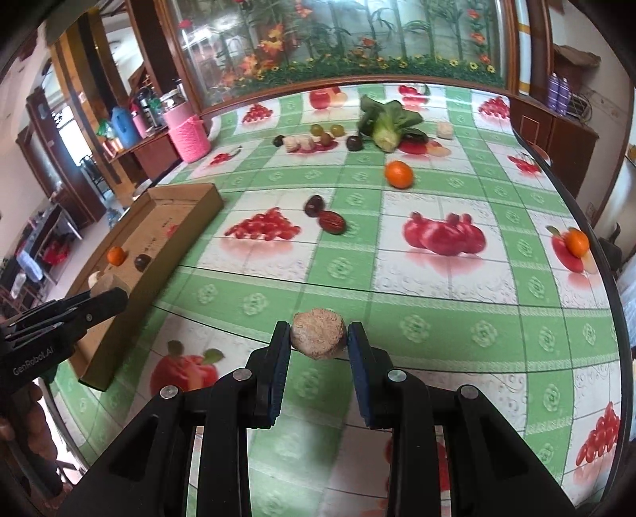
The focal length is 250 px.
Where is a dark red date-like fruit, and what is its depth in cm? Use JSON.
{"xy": [330, 221], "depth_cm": 23.4}
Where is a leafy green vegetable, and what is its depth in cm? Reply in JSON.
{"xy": [387, 123], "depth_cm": 32.1}
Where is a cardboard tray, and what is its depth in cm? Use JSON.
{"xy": [142, 219], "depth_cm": 36.7}
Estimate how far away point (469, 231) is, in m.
0.21
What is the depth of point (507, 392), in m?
0.12
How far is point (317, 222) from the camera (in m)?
0.26
